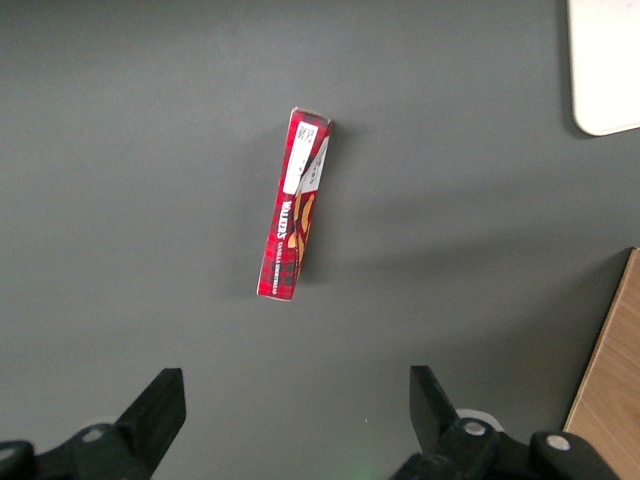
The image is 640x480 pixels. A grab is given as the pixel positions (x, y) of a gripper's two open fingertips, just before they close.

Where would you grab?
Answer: [[268, 203], [306, 212]]

